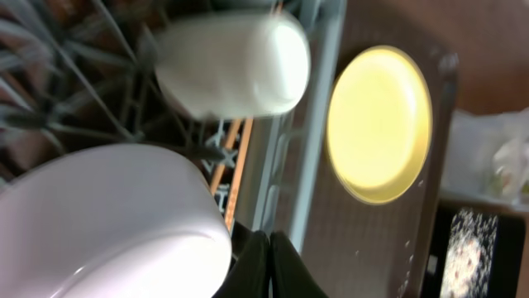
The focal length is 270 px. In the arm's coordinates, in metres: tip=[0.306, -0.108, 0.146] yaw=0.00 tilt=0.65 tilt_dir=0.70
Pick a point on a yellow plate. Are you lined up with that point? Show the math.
Yellow plate: pixel (378, 120)
Where the gripper would land, going straight down: (174, 179)
Offset right in the image ≈ 0.258 m
Offset up in the image ≈ 0.058 m
Image right, in the arm's axes = (cos(yaw), sin(yaw)) = (cos(0.00), sin(0.00)) = (1.000, 0.000)
Image up, in the arm's axes = (-sin(yaw), cos(yaw)) = (0.000, 1.000)
Move = offset right * image right + offset up * image up = 0.258 * (1.000, 0.000) + 0.058 * (0.000, 1.000) = (0.258, 0.058) m
Goal = tip + move = (0.306, -0.108) + (0.258, 0.058) = (0.564, -0.050) m
Distance to move = sqrt(0.258^2 + 0.058^2) = 0.264 m
Lined up (within 0.02 m)? 0.264 >= 0.02, so no
